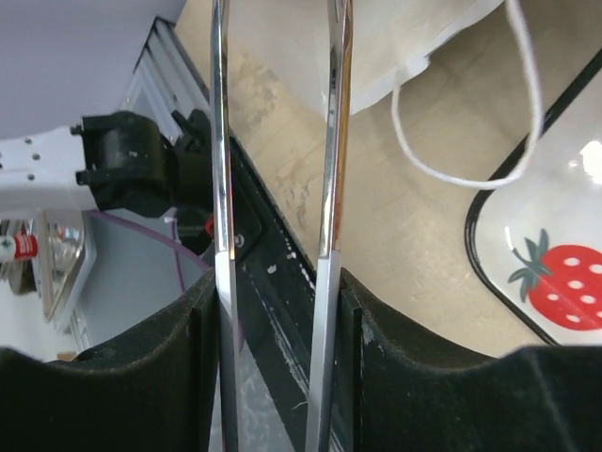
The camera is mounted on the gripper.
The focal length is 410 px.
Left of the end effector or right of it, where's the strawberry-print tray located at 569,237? Right
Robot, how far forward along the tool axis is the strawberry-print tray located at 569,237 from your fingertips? 57 millimetres
